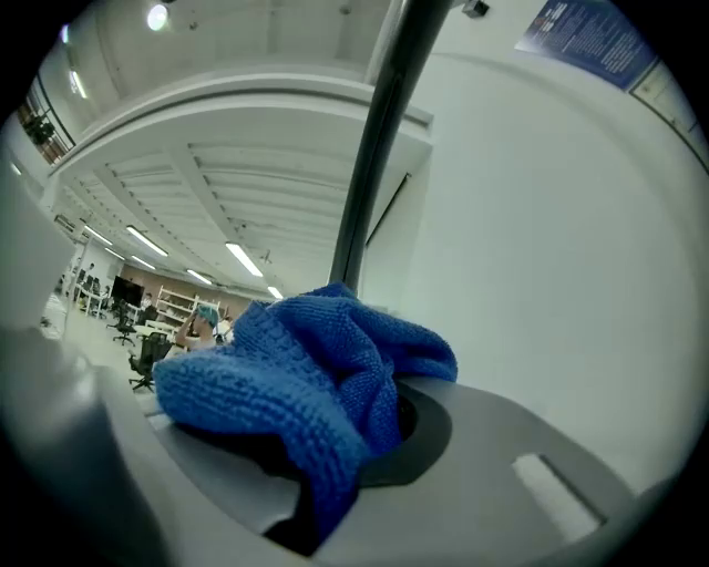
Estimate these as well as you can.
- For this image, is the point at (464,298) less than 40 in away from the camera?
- Yes.
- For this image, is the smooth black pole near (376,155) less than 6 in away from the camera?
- Yes.
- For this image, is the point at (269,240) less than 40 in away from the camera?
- No.
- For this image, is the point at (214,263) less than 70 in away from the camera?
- No.
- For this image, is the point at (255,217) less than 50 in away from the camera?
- No.
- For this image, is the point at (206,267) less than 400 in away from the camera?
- Yes.
